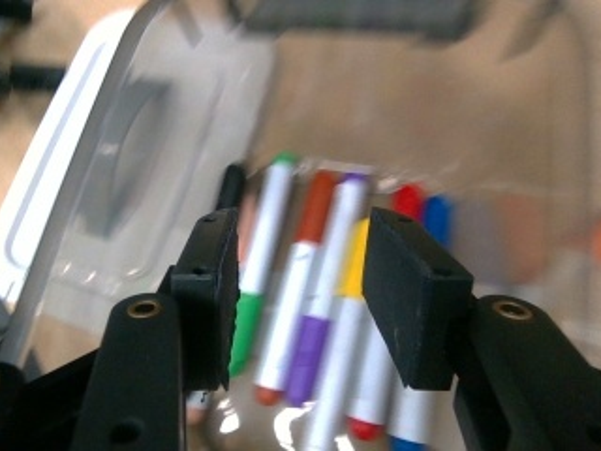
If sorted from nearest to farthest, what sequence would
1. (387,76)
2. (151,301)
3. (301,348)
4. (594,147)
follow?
(151,301) < (301,348) < (594,147) < (387,76)

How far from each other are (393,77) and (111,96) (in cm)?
19.3

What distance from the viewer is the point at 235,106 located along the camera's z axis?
29.0 centimetres

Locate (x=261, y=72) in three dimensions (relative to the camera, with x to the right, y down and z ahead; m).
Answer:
(-0.029, -0.112, 0.297)

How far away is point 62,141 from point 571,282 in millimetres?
350

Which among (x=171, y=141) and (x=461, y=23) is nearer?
(x=461, y=23)

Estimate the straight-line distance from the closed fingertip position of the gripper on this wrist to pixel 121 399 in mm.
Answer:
68

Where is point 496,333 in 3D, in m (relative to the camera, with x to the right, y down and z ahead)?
(0.031, 0.017, 0.067)

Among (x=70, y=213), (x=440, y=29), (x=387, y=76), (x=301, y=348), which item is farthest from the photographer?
(x=387, y=76)

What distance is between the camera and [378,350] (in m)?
0.213

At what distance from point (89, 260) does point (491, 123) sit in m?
0.274

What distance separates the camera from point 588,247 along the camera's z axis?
0.765ft

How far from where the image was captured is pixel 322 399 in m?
0.212

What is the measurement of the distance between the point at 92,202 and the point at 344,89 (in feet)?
0.599

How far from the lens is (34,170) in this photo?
29.1cm

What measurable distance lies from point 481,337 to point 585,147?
0.765ft

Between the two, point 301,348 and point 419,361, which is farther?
point 301,348

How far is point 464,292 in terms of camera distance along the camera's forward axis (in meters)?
0.076

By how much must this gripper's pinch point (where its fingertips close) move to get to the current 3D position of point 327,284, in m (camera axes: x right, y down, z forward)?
(0.016, 0.026, 0.114)

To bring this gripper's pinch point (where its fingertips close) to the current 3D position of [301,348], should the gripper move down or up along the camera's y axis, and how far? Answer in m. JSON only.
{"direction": "down", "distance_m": 0.058}

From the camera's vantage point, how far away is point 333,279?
8.93 inches

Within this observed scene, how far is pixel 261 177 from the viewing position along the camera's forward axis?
271 millimetres

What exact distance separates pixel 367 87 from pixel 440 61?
0.165 ft

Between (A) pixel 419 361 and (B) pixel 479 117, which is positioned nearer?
(A) pixel 419 361

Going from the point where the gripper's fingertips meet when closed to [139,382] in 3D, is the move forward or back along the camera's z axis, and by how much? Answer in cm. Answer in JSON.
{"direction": "back", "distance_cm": 6.0}

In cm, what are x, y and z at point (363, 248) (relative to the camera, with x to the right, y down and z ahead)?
(3.4, 1.3, 23.1)

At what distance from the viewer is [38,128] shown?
30.2cm
